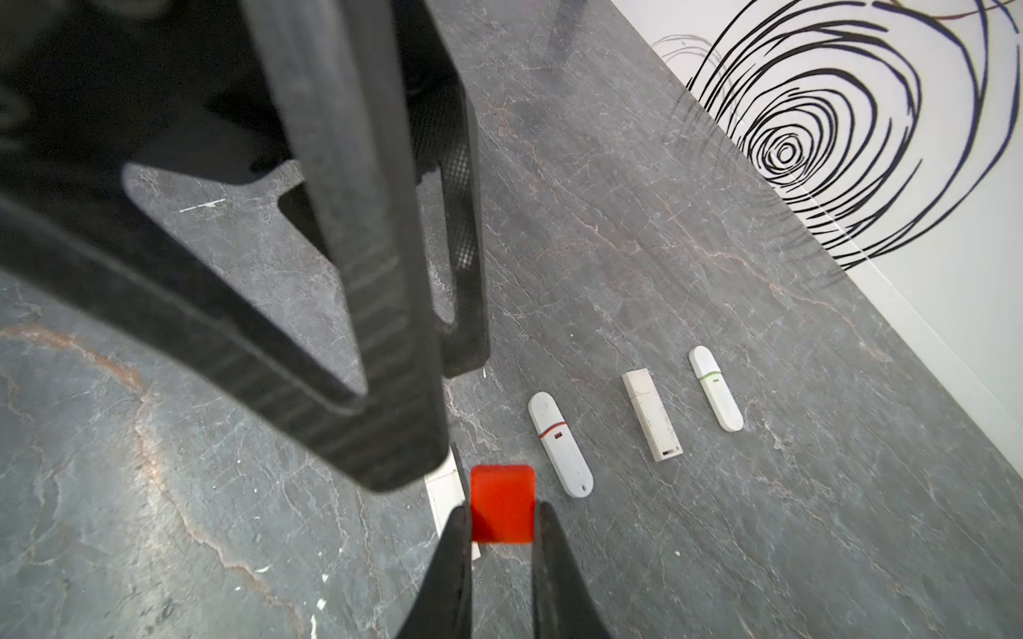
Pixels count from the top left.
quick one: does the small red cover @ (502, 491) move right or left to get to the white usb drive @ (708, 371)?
Right
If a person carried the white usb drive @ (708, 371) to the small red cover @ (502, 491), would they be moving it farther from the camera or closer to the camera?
Closer
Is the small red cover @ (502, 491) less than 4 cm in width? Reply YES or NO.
YES
